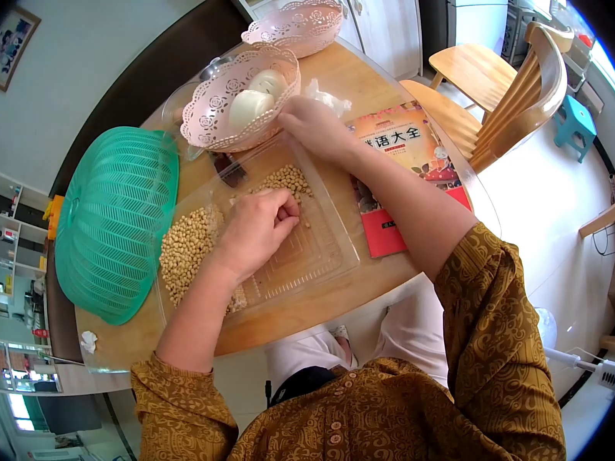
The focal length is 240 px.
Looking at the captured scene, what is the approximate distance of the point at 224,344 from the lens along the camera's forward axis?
0.325 meters

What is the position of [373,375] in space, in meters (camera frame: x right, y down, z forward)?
(0.118, 0.250, 0.341)

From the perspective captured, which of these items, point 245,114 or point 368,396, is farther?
point 245,114

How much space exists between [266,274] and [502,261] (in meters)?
0.296

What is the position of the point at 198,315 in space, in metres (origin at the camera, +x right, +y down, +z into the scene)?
(-0.121, 0.096, 0.232)

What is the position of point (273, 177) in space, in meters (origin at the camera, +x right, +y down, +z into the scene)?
(-0.053, -0.082, 0.358)

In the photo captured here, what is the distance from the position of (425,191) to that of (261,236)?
0.599 feet

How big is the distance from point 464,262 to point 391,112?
24.6cm

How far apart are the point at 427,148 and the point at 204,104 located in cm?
43.1

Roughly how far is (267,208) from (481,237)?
0.761 feet

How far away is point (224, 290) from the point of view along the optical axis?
0.790 feet

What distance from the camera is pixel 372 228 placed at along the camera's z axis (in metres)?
0.288

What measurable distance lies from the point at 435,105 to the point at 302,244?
71.6 centimetres

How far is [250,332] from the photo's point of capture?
1.038 ft

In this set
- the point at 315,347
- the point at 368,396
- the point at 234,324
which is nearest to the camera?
the point at 368,396

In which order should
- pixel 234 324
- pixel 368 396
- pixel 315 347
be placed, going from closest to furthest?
1. pixel 368 396
2. pixel 234 324
3. pixel 315 347

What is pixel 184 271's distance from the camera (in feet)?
1.050

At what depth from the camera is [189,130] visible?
1.246 ft

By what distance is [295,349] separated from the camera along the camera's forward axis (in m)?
0.535

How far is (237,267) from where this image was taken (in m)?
0.245

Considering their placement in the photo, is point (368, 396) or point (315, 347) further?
point (315, 347)

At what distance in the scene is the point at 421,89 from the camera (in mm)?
666
